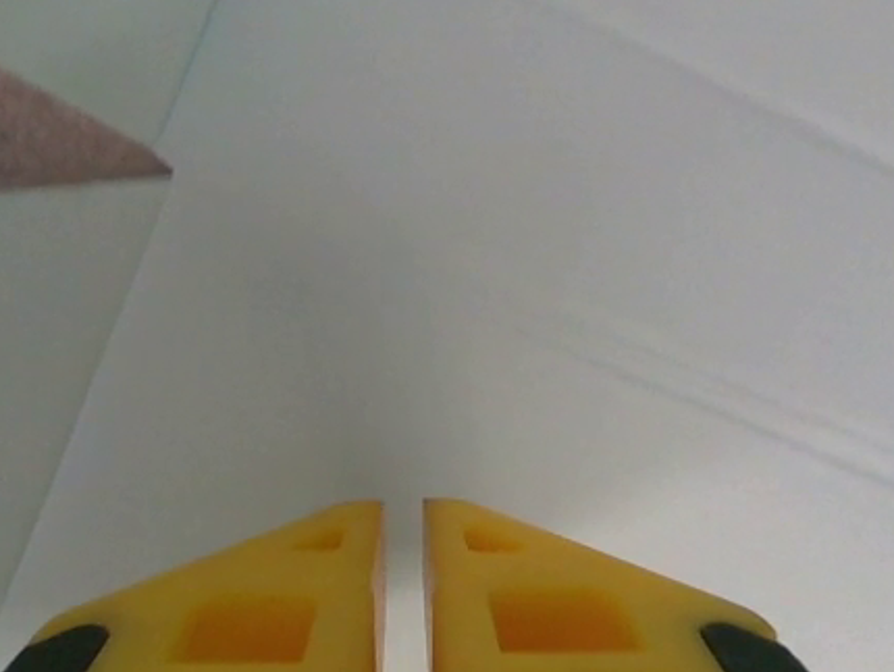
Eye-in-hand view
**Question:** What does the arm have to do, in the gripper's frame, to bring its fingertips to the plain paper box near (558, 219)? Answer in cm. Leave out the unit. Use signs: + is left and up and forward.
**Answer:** -2.1, +2.6, +3.3

